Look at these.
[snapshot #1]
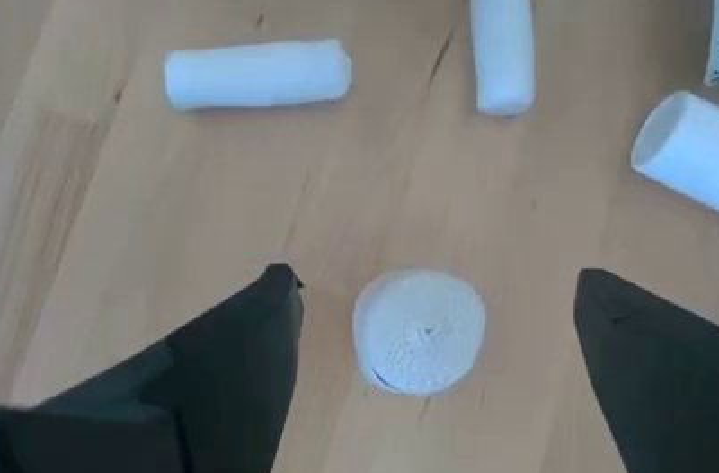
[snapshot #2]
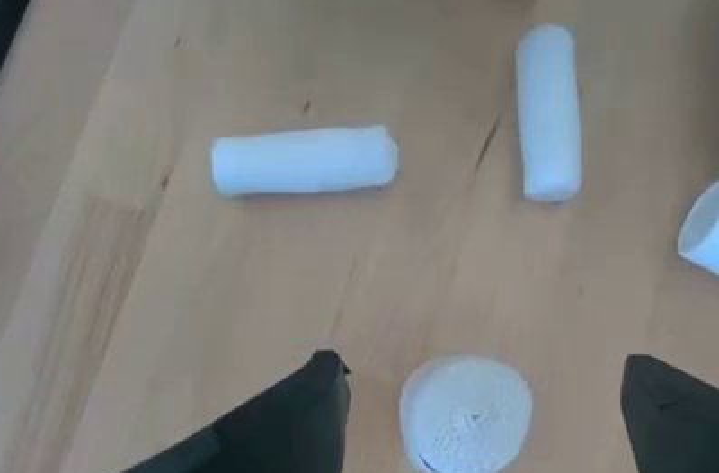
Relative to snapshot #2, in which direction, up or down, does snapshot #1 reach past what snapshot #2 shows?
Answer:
Down.
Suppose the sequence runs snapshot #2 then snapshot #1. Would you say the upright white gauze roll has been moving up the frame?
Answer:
Yes.
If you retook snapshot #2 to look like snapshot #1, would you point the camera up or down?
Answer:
Down.
